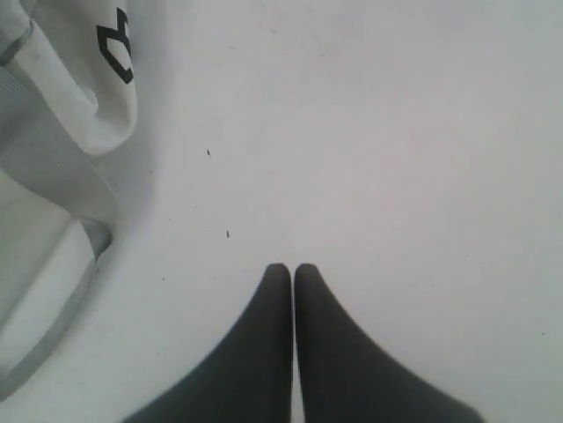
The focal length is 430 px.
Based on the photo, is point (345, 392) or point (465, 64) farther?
point (465, 64)

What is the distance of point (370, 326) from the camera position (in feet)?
0.995

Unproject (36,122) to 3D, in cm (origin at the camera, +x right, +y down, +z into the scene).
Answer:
(-11.7, -3.3, 21.0)

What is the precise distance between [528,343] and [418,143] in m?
0.163

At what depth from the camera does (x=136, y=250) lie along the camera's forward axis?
11.50 inches

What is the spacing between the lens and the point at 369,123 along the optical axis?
0.290 metres

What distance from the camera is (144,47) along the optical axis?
0.917 ft

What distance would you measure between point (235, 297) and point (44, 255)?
12.9cm

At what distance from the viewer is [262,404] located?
0.060 metres

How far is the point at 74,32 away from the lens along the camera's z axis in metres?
0.238

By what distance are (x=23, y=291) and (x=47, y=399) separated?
77mm

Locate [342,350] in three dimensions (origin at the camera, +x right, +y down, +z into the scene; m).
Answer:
(0.011, 0.028, 0.076)

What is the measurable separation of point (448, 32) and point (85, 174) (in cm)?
24.2

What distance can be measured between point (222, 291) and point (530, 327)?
0.713ft

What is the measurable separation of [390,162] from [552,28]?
13.8 cm

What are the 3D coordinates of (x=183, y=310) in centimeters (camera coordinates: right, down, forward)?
(-6.6, 8.1, 29.7)

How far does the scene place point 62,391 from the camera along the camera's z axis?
0.298 metres

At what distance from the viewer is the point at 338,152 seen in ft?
0.954

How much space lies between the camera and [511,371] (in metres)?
0.310

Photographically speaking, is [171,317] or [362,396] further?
[171,317]
